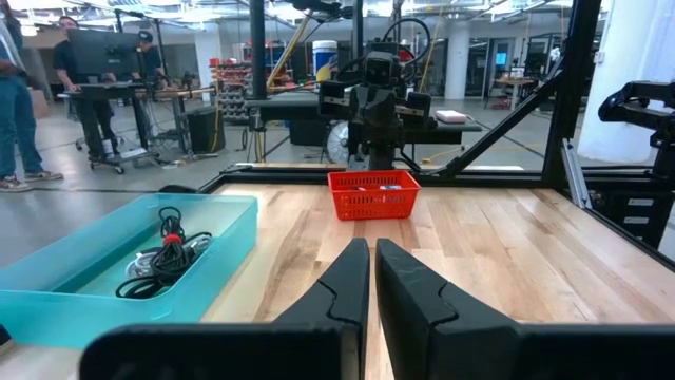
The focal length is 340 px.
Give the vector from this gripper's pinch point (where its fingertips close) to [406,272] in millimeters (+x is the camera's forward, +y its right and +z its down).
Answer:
(-30, 5, -1)

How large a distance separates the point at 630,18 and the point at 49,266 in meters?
3.517

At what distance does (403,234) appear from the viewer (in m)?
0.535

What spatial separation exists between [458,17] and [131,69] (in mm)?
3598

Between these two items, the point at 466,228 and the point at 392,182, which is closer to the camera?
the point at 466,228

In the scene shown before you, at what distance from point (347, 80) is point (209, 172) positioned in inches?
112.70

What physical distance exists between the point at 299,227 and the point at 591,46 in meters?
0.623

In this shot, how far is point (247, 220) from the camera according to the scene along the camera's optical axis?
46.5cm

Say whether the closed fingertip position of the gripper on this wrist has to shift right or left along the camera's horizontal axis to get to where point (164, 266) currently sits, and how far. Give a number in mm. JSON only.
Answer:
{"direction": "left", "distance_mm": 219}

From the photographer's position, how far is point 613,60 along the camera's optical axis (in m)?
2.610

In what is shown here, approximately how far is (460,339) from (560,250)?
0.525 m

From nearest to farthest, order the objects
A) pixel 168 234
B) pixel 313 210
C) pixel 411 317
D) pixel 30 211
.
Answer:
pixel 411 317 < pixel 168 234 < pixel 313 210 < pixel 30 211

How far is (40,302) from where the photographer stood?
0.304 meters

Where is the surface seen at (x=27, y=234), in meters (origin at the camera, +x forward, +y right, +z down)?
(2.146, -1.987, 0.264)

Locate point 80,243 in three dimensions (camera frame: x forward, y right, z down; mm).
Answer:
(415, -319, 61)

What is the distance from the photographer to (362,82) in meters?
0.595

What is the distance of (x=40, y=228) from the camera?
2.223m

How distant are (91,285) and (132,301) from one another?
0.183 m

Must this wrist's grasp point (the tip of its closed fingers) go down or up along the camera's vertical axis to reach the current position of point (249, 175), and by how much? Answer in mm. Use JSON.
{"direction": "up", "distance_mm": 59}

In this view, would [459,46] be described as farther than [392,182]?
Yes

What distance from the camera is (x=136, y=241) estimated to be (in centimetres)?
49.8

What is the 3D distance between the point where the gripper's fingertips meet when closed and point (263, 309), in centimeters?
30.4

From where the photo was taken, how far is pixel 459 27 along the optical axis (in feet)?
13.144

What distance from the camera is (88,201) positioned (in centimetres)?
265.3

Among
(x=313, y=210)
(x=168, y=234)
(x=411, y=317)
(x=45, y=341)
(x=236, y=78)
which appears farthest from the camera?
(x=236, y=78)

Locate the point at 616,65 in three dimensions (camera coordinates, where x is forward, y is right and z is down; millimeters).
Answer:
(2604, 2129, -981)

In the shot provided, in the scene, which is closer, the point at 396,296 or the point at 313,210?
the point at 396,296
